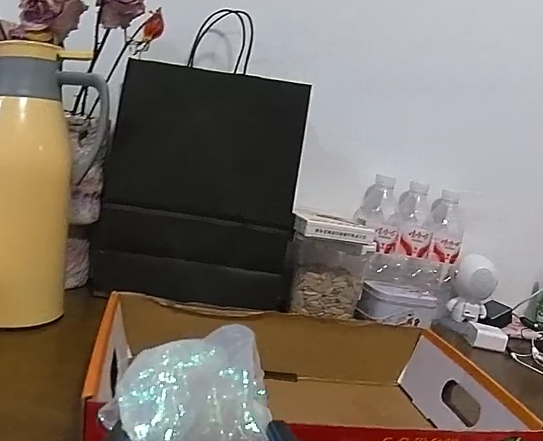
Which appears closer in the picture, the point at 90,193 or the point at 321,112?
the point at 90,193

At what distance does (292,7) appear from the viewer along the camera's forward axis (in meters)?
0.796

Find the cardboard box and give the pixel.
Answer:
[314, 422]

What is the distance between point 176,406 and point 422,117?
80.5 cm

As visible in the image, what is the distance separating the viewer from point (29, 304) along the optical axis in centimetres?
52.2

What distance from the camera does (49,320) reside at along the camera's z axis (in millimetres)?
548

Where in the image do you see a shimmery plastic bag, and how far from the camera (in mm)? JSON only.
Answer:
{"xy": [195, 428], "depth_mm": 134}

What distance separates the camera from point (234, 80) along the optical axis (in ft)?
2.282

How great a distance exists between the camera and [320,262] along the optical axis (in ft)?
2.420

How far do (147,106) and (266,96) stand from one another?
15.5cm

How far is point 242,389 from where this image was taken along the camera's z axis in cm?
14.3

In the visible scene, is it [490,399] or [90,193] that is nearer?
[490,399]

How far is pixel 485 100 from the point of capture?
2.870 ft

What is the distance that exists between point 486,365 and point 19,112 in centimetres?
67.6

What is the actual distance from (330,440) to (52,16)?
527mm

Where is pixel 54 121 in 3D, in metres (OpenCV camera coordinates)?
(-0.227, -0.112, 0.533)

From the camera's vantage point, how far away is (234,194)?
70.7cm

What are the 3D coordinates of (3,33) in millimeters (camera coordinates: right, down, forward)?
(-327, -252, 592)

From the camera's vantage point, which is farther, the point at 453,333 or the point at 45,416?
the point at 453,333
